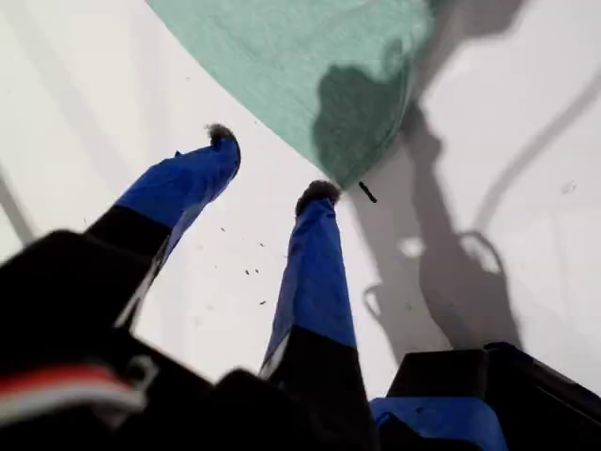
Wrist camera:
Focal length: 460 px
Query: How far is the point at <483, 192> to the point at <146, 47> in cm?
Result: 24.1
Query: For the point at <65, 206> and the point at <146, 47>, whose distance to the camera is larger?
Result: point at <65, 206>
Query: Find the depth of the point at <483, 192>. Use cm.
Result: 25.3
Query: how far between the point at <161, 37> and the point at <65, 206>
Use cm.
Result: 17.5
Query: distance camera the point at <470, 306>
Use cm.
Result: 27.3
